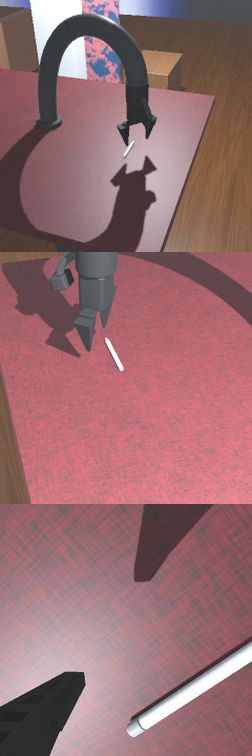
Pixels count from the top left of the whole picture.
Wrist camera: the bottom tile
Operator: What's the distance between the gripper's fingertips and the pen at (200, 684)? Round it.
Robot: About 4 cm from the pen at (200, 684).
